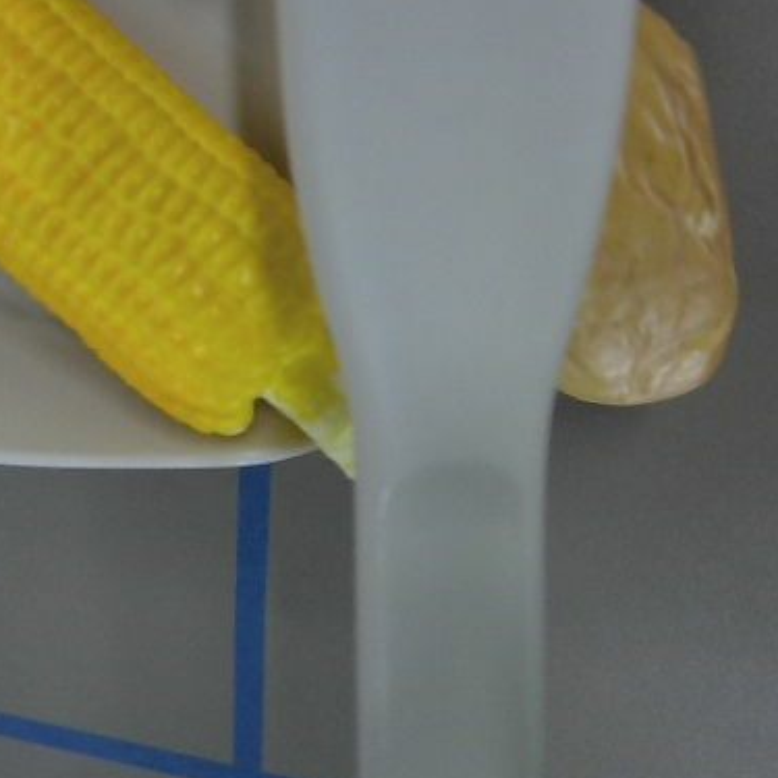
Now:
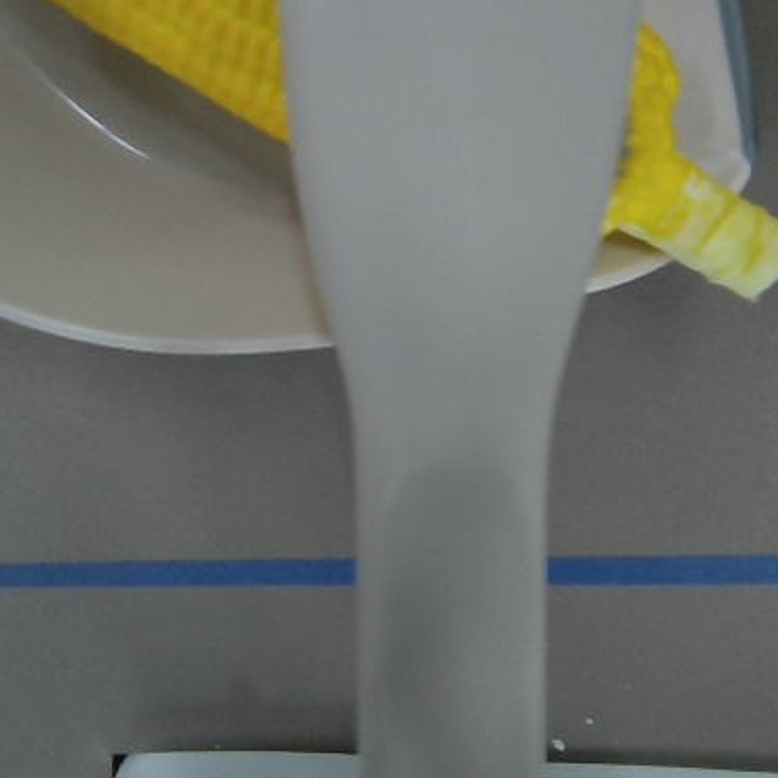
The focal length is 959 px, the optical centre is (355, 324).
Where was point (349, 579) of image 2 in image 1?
[173, 770]
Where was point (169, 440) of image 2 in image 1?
[55, 623]
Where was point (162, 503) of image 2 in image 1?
[36, 671]
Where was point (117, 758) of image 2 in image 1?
out of view
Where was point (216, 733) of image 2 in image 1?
out of view
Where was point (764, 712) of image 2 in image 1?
out of view
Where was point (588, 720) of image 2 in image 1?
out of view
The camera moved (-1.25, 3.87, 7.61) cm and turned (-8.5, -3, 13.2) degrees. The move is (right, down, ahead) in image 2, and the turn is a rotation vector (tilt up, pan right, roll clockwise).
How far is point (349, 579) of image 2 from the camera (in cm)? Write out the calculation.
Match in image 1: (173, 770)
Lens distortion: small
With the camera's turn undone = (173, 770) rotated by (8.5, 3, -13.2) degrees = (317, 628)
Disparity in y = 628 - 579 = 49 px
Pixels from centre = 628 - 324 = 304 px
Depth = (focal length * move down - pixels from centre * move ahead) / disparity = (959 * 3.87 - 304 * 7.61) / 49 = (3711.33 - 2313.44) / 49 = 1397.89 / 49 = 28.5 cm
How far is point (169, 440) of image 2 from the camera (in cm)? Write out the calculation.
Match in image 1: (55, 623)
Lens distortion: small
With the camera's turn undone = (55, 623) rotated by (8.5, 3, -13.2) degrees = (175, 522)
Disparity in y = 522 - 440 = 82 px
Pixels from centre = 522 - 324 = 198 px
Depth = (focal length * move down - pixels from centre * move ahead) / disparity = (959 * 3.87 - 198 * 7.61) / 82 = (3711.33 - 1506.78) / 82 = 2204.55 / 82 = 26.9 cm
